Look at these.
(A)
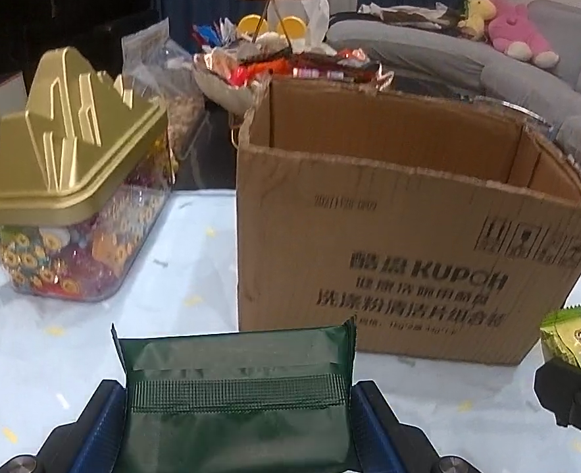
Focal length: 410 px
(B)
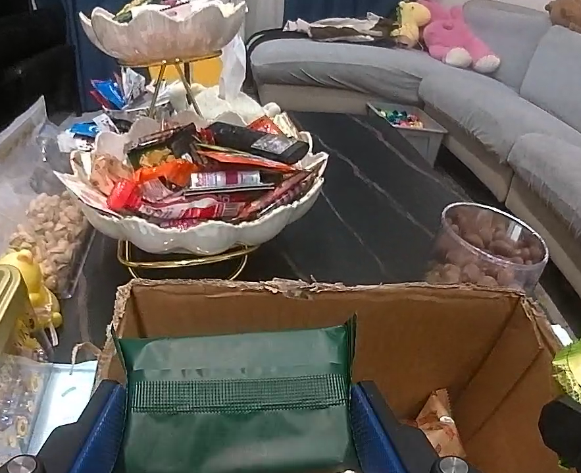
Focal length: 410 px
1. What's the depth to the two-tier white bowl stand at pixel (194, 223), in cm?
The z-distance from the camera to the two-tier white bowl stand at pixel (194, 223) is 34.9 cm.
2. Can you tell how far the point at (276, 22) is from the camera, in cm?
Along the camera's viewing axis, the point at (276, 22) is 224.8 cm out.
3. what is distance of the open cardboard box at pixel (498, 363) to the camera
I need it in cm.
The open cardboard box at pixel (498, 363) is at a depth of 23.2 cm.
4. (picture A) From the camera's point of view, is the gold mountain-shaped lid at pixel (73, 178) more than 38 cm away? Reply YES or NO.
NO
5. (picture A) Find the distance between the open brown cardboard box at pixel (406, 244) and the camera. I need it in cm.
The image puts the open brown cardboard box at pixel (406, 244) at a depth of 22.2 cm.
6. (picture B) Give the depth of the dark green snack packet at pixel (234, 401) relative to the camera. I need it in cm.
The distance between the lens and the dark green snack packet at pixel (234, 401) is 10.3 cm.
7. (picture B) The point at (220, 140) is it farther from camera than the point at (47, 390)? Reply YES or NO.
YES
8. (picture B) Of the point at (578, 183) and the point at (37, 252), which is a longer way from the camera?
Between the point at (578, 183) and the point at (37, 252), the greater distance from the camera belongs to the point at (578, 183).
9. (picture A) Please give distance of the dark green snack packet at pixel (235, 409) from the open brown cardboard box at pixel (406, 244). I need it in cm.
The vector from the dark green snack packet at pixel (235, 409) to the open brown cardboard box at pixel (406, 244) has a length of 15.0 cm.
